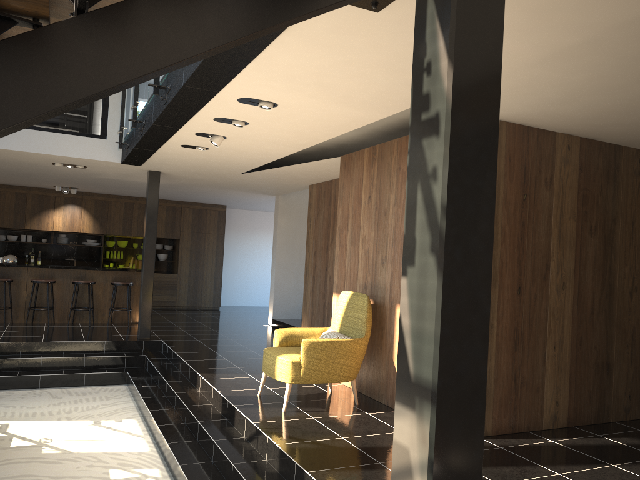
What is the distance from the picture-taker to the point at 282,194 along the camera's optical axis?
11.1 meters

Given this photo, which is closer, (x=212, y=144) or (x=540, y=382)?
(x=540, y=382)

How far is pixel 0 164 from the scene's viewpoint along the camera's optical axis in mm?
9072

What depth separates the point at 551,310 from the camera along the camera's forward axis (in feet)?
16.4

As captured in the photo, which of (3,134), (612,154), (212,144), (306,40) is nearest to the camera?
(3,134)

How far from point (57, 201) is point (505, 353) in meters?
11.2

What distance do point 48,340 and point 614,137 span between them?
7772mm

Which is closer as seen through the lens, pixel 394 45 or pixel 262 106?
pixel 394 45

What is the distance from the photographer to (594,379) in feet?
17.2

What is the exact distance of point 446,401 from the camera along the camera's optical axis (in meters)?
1.40

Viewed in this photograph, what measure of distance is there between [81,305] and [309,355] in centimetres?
669

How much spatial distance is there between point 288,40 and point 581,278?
11.7 feet

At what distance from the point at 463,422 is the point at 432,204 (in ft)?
1.87

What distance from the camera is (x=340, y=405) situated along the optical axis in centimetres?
542

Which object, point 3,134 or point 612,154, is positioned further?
point 612,154

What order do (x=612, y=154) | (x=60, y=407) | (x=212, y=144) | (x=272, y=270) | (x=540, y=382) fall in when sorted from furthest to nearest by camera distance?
(x=272, y=270)
(x=60, y=407)
(x=212, y=144)
(x=612, y=154)
(x=540, y=382)

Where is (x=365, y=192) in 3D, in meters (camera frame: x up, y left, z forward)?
(0.61, -0.51, 6.15)

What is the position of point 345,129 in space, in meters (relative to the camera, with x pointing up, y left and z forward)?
(1.15, -0.25, 5.36)

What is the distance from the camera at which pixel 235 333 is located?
395 inches

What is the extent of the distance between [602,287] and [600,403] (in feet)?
3.64

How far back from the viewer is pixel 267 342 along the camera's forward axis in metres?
9.22

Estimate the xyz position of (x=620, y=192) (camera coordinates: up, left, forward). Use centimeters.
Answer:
(54, -292, 540)

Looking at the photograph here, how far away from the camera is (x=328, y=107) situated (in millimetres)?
4651
